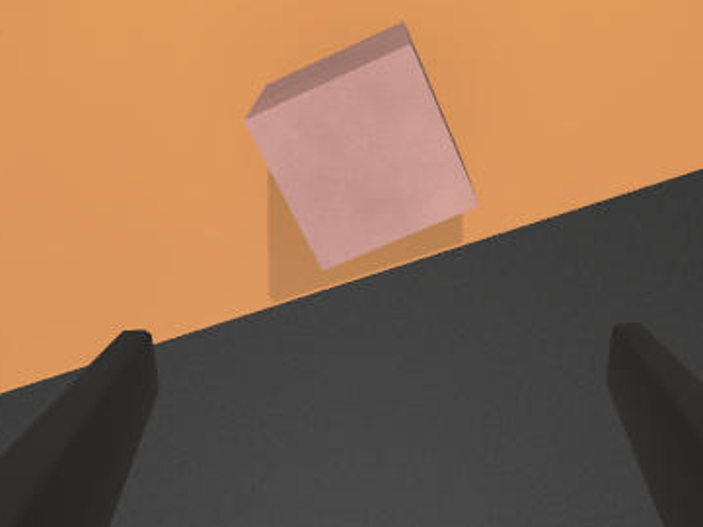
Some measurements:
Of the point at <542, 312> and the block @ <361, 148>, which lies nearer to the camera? The block @ <361, 148> is in front.
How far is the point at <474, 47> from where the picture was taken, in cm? Roughly 25.6 centimeters from the viewpoint.
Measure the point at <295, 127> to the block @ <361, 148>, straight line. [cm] I get 1.9 centimeters.
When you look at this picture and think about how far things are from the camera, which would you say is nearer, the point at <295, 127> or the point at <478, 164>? The closer one is the point at <295, 127>.
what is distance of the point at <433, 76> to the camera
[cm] Roughly 26.0 centimeters from the viewpoint.
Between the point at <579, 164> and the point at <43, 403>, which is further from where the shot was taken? The point at <43, 403> sits farther back.
